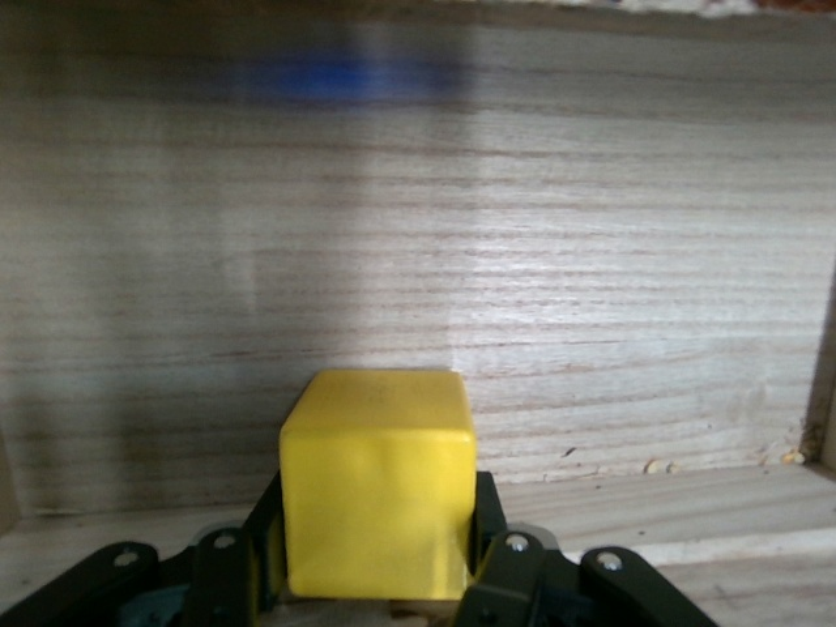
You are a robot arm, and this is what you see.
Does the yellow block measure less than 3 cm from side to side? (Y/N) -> N
